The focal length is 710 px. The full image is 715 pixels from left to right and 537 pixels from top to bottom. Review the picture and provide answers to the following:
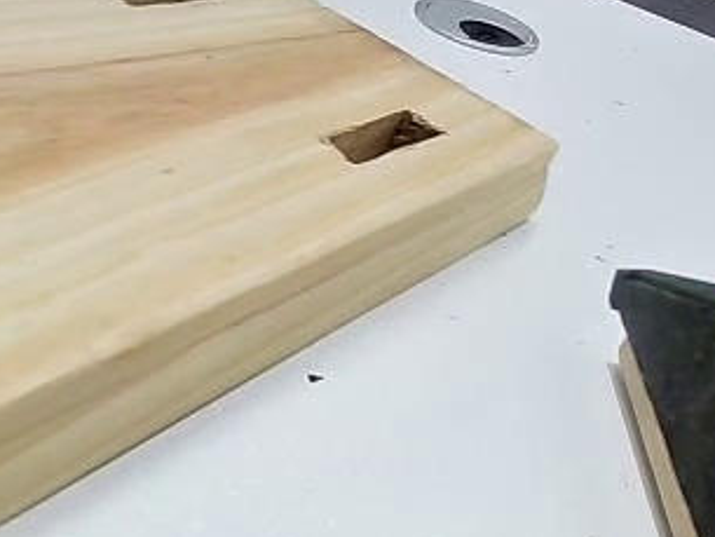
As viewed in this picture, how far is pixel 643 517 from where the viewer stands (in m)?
0.141

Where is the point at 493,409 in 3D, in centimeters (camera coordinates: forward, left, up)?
(15.0, -2.7, -2.8)

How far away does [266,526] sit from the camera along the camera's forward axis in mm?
116

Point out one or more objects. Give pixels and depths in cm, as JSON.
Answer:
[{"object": "board", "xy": [1, 139], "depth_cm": 13.4}]

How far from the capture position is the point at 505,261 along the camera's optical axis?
0.192 m

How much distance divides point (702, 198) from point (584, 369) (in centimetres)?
11.5

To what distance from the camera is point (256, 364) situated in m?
0.135

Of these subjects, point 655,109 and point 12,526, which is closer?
point 12,526

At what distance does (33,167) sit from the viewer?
13.0 centimetres

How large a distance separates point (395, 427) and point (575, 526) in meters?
0.035

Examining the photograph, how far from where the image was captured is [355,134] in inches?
6.90

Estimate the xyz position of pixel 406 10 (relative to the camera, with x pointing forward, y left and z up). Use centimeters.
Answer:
(31.8, -2.2, 11.6)

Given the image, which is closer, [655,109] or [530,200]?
[530,200]

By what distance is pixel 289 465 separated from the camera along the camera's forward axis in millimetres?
125

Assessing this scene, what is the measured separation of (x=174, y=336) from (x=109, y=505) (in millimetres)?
28

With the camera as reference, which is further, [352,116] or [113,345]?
[352,116]

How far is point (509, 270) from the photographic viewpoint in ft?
0.618
